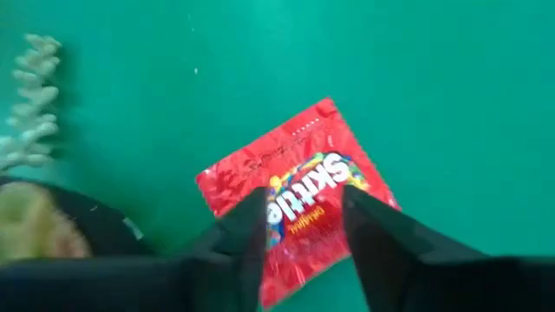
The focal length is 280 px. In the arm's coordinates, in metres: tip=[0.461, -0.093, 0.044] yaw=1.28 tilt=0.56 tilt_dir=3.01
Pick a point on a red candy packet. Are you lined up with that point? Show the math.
Red candy packet: pixel (295, 204)
Going straight down, the gripper lands at: (303, 201)
Gap right in the picture ≈ -0.003 m
Gap up in the picture ≈ -0.001 m
Picture right, in the arm's axes = (cos(yaw), sin(yaw)) = (cos(1.28), sin(1.28)) = (0.287, 0.958)
Picture up, in the arm's axes = (-sin(yaw), cos(yaw)) = (-0.958, 0.287)
Move = gap right * picture right + gap up * picture up = -0.003 * (0.287, 0.958) + (-0.001) * (-0.958, 0.287) = (0.000, -0.003) m
New position = tip + move = (0.461, -0.093) + (0.000, -0.003) = (0.461, -0.096) m
Distance to move = sqrt(0.000^2 + (-0.003)^2) = 0.003 m
Lined up (within 0.02 m)? 0.003 < 0.02, so yes
